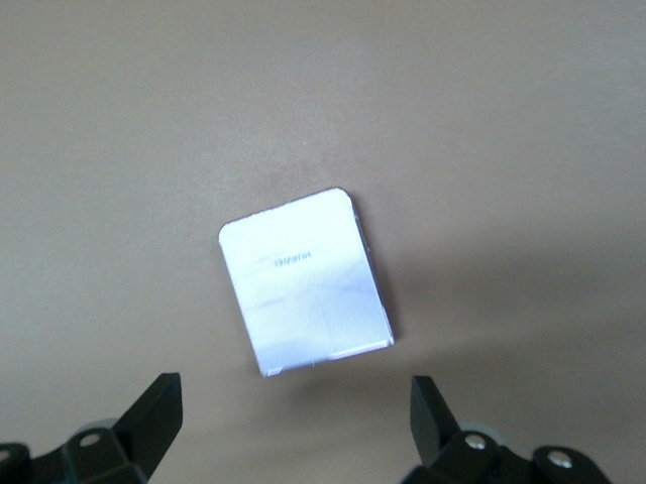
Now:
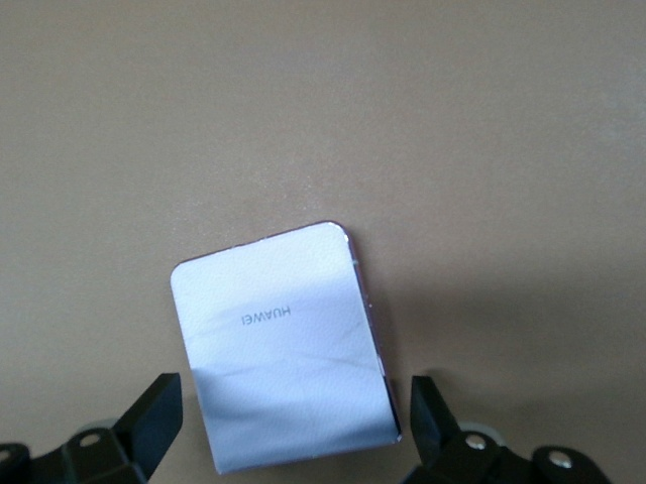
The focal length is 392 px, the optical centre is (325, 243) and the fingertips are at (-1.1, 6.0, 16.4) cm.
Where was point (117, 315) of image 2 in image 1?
[175, 268]
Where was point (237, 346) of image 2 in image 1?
[272, 283]
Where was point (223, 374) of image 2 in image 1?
[263, 304]
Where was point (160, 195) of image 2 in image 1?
[202, 173]
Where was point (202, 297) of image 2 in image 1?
[244, 249]
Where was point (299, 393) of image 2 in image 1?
[320, 314]
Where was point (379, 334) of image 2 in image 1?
[377, 276]
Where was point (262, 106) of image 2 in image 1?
[278, 99]
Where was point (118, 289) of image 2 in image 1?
[175, 248]
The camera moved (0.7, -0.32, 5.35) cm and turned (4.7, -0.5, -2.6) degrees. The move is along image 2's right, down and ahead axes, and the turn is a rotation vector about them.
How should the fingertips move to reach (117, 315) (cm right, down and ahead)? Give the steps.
In image 1: (175, 268)
Lens distortion: small
With the camera's turn undone = (175, 268) rotated by (-4.7, 0.5, 2.6) degrees = (176, 294)
Shift in x = 176 - 117 = 59 px
Pixels from centre = 176 - 325 = -149 px
Depth = (focal length * move right - pixels from centre * move ahead) / shift = (392 * 0.7 - (-149) * 5.35) / 59 = (274.4 - (-797.15)) / 59 = 1071.55 / 59 = 18.2 cm
Right of the camera = (x - centre x) * depth / focal length = (117 - 325) * 18.2 / 392 = -9.7 cm
Down from the camera = (y - centre y) * depth / focal length = (315 - 243) * 18.2 / 392 = 3.3 cm
From the fingertips = (right, down, depth) - fingertips = (-9.7, 3.3, 18.2) - (-1.1, 6.0, 16.4) = (-8.6, -2.7, 1.8) cm
Between the fingers? no
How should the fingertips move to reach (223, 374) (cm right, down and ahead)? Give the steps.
In image 1: (263, 304)
Lens distortion: small
With the camera's turn undone = (263, 304) rotated by (-4.7, 0.5, 2.6) degrees = (262, 334)
Shift in y = 334 - 374 = -40 px
Pixels from centre = 334 - 243 = 91 px
Depth = (focal length * move down - pixels from centre * move ahead) / shift = (392 * (-0.32) - 91 * 5.35) / (-40) = (-125.44 - 486.85) / (-40) = -612.29 / (-40) = 15.3 cm
Right of the camera = (x - centre x) * depth / focal length = (223 - 325) * 15.3 / 392 = -4.0 cm
Down from the camera = (y - centre y) * depth / focal length = (374 - 243) * 15.3 / 392 = 5.1 cm
From the fingertips = (right, down, depth) - fingertips = (-4.0, 5.1, 15.3) - (-1.1, 6.0, 16.4) = (-2.9, -0.9, -1.1) cm
Between the fingers? maybe
